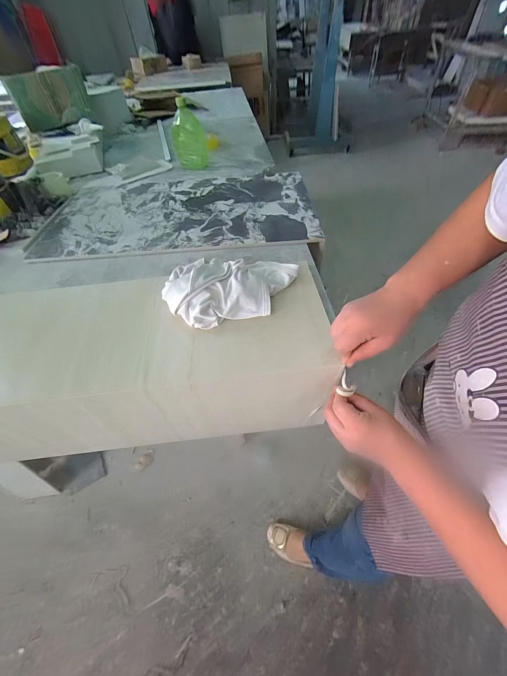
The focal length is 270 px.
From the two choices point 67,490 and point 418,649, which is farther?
point 67,490

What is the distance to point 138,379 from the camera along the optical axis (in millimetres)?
412

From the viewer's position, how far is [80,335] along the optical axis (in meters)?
0.48

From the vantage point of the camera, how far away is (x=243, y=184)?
0.84m

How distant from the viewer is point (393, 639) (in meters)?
0.79

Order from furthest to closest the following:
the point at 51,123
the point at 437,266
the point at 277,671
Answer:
the point at 51,123, the point at 277,671, the point at 437,266

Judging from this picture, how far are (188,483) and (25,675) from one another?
2.144 ft

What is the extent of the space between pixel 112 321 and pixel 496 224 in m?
0.59

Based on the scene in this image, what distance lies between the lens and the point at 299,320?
1.562 feet

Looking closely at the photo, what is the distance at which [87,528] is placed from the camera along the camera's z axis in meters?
1.01

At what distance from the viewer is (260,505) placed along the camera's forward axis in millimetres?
1045

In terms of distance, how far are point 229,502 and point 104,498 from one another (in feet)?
1.65

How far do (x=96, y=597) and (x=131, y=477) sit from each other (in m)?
0.36

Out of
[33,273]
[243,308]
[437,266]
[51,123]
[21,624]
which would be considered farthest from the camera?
[51,123]

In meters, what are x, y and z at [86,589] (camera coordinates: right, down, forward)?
(-0.558, 0.843, 0.902)

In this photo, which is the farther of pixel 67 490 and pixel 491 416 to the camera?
pixel 67 490

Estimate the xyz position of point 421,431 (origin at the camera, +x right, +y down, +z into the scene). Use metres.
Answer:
(0.256, 0.142, 0.411)

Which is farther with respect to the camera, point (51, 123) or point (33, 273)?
point (51, 123)

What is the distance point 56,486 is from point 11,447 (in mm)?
753

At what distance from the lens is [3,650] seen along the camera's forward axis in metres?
0.83

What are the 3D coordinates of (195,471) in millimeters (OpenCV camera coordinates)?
(-242, 557, 1123)

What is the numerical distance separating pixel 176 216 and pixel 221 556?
113.5cm

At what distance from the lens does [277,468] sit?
1.11 meters
